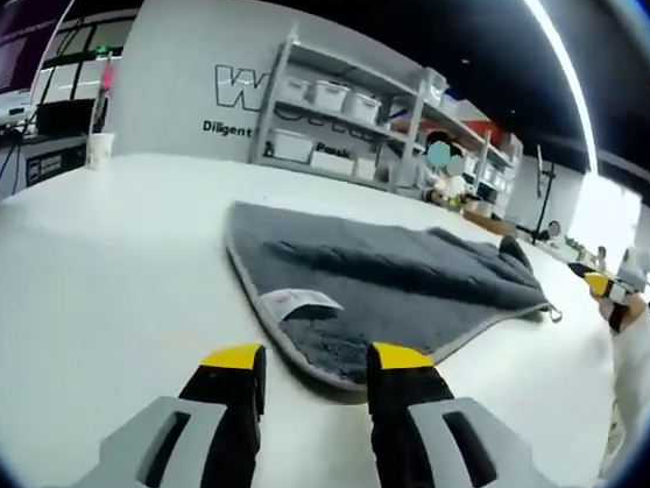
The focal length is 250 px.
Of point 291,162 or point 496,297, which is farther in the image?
point 291,162

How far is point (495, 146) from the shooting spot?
3.918 metres

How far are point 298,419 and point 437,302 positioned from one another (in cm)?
18.0

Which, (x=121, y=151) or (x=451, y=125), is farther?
(x=451, y=125)

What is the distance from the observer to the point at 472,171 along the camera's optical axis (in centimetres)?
311.9

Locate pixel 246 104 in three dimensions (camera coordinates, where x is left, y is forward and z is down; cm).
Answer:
(81.6, 220.7, -146.9)

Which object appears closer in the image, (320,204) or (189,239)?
(189,239)

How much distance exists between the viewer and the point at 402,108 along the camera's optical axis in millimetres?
2856

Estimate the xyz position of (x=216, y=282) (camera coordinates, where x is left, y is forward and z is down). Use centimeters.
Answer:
(8.0, 16.9, 2.9)

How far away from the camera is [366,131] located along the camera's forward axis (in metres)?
2.802

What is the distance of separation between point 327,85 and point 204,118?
1.302m

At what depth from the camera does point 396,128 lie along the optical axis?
2.924m

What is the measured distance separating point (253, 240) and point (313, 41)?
3.001 metres

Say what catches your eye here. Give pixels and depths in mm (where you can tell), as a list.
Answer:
- towel [380,285]: 223 mm
- table [77,273]

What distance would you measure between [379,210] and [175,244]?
1.754 ft

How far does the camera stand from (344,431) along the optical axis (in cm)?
8.7

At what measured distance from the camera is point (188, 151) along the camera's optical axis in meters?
2.173

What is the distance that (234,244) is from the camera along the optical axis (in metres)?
0.220
